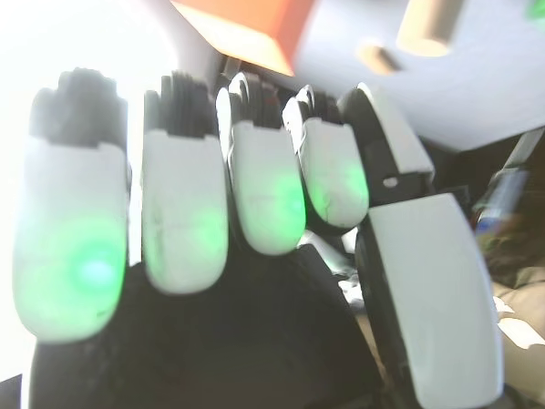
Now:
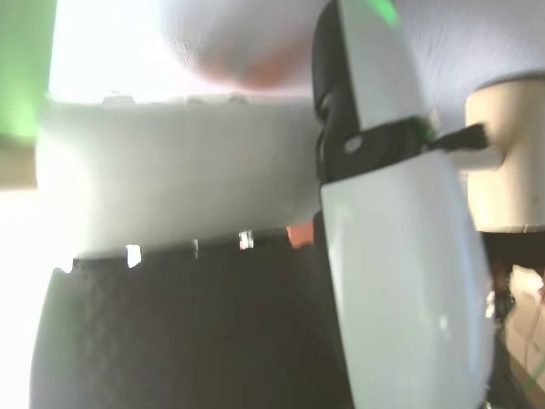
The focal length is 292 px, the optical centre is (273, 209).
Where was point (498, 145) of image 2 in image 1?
out of view
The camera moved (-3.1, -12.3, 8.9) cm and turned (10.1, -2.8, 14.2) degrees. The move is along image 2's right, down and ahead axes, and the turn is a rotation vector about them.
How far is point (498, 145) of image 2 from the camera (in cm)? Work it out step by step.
In image 1: out of view, so can't triangulate
Depth by eye ≈ 14.6 cm
